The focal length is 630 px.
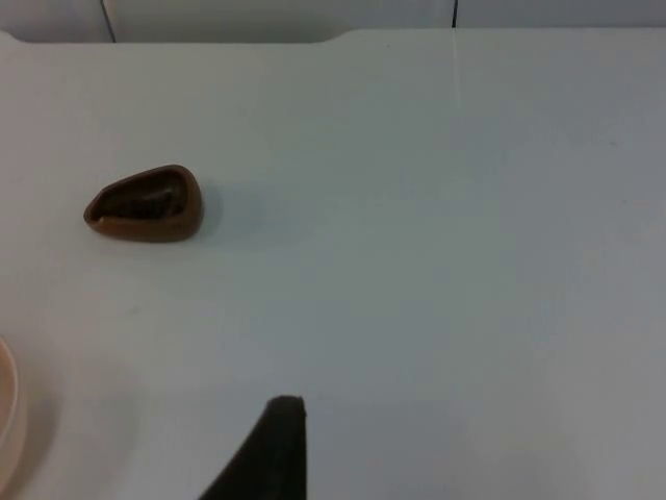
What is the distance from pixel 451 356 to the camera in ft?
1.455

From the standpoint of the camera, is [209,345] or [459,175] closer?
[209,345]

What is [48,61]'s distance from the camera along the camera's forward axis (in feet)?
2.329

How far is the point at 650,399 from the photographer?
0.417 meters

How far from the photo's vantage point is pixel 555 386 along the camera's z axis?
0.425 meters

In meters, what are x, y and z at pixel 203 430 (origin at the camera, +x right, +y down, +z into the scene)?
(-0.084, 0.106, 0.416)

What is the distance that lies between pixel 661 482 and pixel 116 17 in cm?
70.7

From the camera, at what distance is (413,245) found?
20.20 inches

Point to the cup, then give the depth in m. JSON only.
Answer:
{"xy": [147, 204], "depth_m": 0.548}

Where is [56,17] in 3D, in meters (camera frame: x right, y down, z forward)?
(-0.319, -0.291, 0.742)

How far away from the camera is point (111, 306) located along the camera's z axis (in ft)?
1.594

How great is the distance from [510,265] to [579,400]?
12.0 cm

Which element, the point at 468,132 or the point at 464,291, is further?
the point at 468,132

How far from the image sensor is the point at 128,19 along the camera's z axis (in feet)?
2.421

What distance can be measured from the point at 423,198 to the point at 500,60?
0.227m

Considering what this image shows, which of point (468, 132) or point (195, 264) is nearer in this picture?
point (195, 264)

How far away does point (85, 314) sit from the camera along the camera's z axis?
1.583 ft

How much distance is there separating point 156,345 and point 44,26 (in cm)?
49.3
